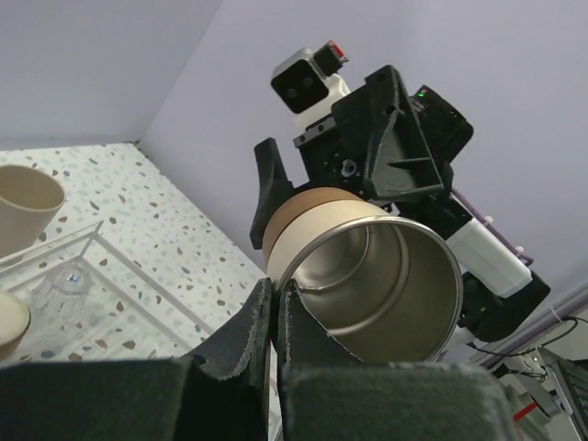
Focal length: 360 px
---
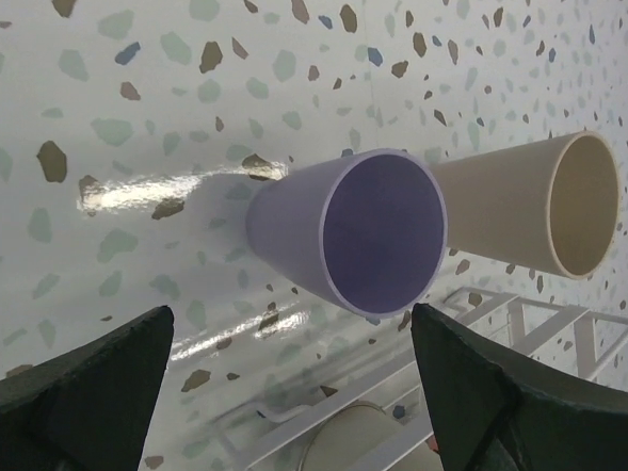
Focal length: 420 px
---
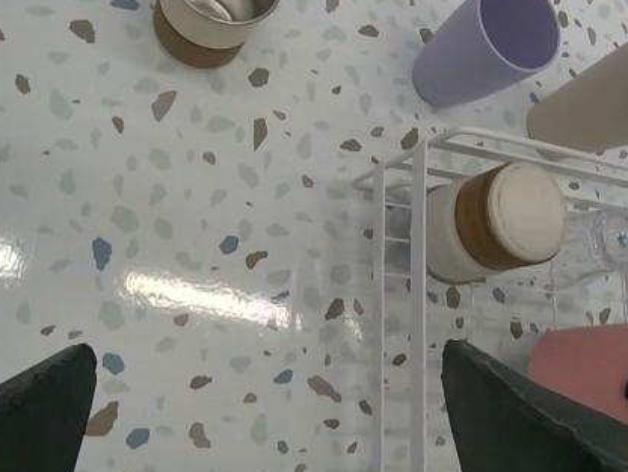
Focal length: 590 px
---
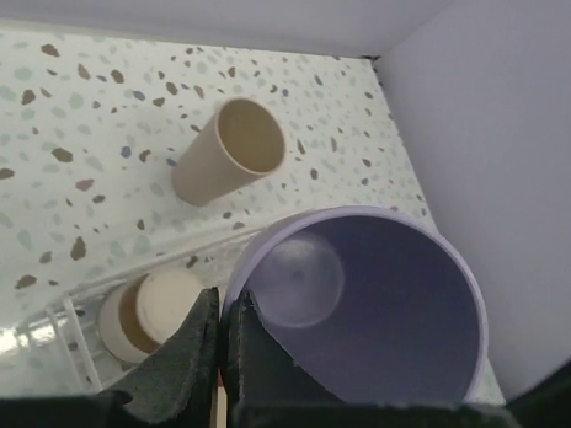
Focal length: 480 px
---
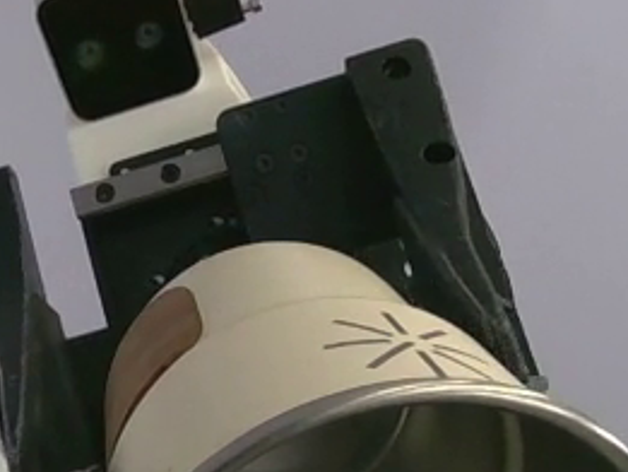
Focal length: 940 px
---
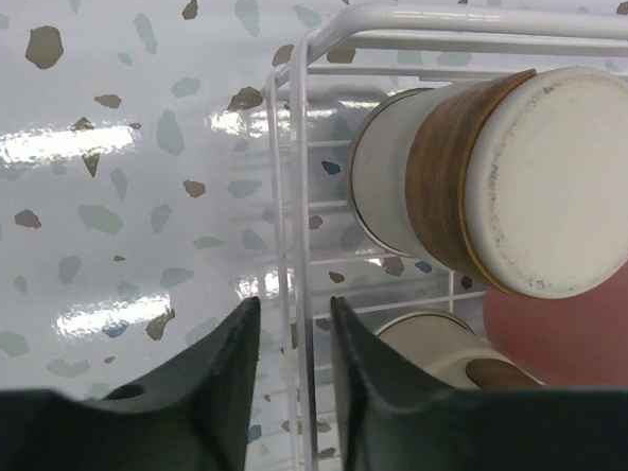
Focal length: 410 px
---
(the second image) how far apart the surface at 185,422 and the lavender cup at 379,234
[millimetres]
165 mm

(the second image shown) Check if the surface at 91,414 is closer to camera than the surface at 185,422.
yes

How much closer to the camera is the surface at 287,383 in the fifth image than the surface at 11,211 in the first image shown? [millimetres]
322 mm

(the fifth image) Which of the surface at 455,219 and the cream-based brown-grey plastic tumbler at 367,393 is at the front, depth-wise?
the cream-based brown-grey plastic tumbler at 367,393

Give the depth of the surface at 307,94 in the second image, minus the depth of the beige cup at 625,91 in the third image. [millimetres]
-173 mm

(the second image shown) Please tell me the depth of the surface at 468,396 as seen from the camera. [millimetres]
95 mm

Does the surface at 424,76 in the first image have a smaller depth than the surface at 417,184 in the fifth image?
no

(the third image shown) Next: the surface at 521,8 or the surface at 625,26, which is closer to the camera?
the surface at 521,8

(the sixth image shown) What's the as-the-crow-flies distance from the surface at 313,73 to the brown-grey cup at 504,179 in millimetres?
140 mm

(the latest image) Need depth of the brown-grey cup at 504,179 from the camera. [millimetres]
106 mm

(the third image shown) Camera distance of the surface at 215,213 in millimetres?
427 mm

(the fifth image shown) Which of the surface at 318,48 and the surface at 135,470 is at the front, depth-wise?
the surface at 135,470

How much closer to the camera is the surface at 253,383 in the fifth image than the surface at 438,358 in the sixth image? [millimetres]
51 mm

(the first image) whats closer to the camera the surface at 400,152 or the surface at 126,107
the surface at 400,152

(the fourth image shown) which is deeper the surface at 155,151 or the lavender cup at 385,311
the surface at 155,151

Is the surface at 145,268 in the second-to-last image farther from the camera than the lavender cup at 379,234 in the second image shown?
yes

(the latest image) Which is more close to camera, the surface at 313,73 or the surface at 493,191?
the surface at 493,191

